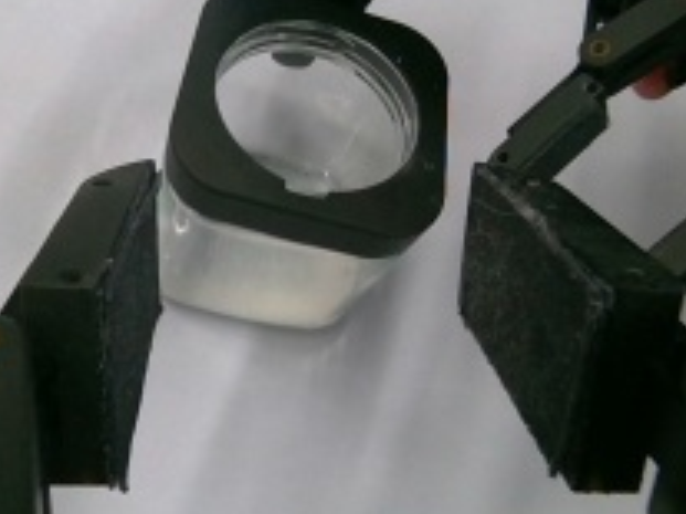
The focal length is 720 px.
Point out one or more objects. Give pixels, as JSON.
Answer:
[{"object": "container", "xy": [303, 167]}]

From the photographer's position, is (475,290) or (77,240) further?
(475,290)

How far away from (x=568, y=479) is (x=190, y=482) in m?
0.158

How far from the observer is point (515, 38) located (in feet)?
1.136

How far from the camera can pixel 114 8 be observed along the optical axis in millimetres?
282

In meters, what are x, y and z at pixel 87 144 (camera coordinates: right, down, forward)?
(-0.094, -0.041, 0.253)

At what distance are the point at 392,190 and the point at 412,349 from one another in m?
0.093

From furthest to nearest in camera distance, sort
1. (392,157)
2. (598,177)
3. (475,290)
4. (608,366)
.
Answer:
(598,177) > (392,157) > (475,290) > (608,366)

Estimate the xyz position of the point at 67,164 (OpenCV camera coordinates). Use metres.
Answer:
(-0.099, -0.033, 0.248)

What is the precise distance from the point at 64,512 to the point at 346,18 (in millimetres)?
165

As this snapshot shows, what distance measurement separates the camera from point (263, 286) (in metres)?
0.224

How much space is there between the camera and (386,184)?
0.613 ft

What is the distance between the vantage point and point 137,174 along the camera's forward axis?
10.2 centimetres

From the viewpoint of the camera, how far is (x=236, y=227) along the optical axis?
17.9cm

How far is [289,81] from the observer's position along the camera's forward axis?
0.970 ft

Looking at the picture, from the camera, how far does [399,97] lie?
8.13 inches

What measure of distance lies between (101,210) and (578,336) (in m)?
0.058

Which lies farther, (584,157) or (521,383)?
(584,157)
